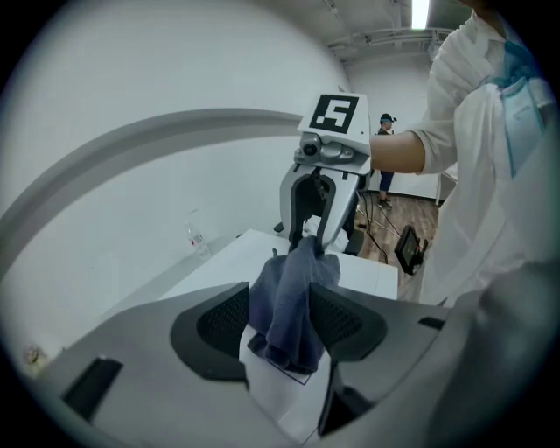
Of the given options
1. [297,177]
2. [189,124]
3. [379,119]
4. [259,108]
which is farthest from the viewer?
[379,119]

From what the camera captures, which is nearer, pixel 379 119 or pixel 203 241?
pixel 203 241

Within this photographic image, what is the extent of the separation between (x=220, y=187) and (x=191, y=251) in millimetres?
438

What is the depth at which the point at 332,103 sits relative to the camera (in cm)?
12.1

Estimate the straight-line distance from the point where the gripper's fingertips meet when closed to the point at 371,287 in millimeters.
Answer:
105

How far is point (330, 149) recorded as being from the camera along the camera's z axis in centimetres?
14.6

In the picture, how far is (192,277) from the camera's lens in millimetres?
201

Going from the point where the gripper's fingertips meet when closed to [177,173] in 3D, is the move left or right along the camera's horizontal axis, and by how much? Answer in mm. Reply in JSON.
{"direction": "left", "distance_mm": 556}

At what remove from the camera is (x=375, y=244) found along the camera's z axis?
1.457m

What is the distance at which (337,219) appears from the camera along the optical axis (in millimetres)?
139

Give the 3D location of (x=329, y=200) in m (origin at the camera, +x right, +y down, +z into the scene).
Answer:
(0.060, -0.025, 0.148)

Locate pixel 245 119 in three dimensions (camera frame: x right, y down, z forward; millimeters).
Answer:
(-237, -740, 792)

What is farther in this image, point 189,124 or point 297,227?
point 189,124

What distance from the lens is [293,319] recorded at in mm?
81

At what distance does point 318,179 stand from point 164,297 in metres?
0.310

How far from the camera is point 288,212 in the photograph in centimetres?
16.9

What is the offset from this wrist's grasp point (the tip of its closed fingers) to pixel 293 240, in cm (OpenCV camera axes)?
(1.1, -3.1, 5.2)

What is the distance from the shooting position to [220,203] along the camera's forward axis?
31.83 inches

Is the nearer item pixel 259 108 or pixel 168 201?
pixel 168 201

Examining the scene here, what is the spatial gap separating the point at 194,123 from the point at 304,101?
105.2cm

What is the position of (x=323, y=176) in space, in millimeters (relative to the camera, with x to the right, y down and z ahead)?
(58, -59, 160)

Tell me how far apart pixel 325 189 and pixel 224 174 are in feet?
2.557

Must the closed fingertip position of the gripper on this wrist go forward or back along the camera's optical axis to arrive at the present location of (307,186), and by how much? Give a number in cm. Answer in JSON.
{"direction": "forward", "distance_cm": 6.8}

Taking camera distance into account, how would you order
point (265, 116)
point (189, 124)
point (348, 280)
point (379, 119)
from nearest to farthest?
point (348, 280) < point (189, 124) < point (265, 116) < point (379, 119)

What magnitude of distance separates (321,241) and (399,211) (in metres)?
2.907

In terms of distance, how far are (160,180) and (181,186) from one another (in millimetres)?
118

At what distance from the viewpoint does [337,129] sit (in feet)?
0.408
